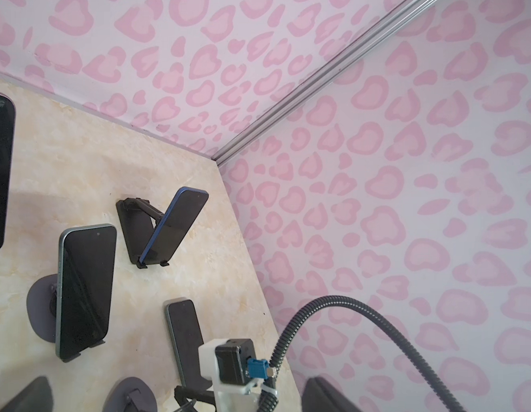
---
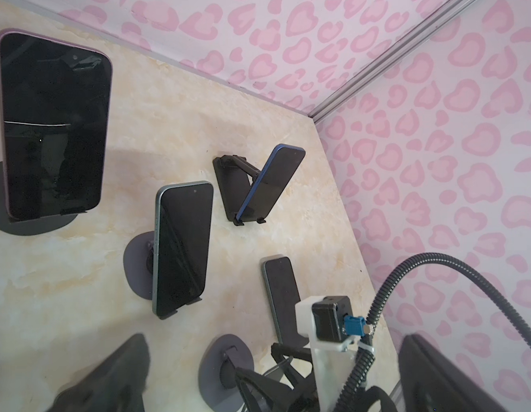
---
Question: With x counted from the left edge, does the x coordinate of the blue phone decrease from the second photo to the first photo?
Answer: Yes

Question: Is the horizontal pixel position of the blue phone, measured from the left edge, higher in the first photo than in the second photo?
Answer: No

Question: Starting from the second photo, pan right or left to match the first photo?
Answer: Right

